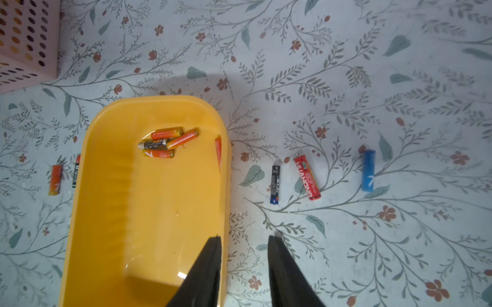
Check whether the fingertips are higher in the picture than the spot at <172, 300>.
yes
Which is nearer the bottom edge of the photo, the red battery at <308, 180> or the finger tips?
the finger tips
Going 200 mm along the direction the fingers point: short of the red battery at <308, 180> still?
no
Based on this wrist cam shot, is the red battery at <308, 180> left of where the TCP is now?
no
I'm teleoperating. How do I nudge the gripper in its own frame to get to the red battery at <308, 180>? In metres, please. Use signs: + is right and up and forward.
(0.071, -0.027, 0.096)
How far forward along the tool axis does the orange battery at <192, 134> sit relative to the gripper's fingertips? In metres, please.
0.150
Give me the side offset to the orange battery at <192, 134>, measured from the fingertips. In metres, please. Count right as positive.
-0.070
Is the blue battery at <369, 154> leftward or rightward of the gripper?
right
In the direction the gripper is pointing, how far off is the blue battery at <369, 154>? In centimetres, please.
10.6
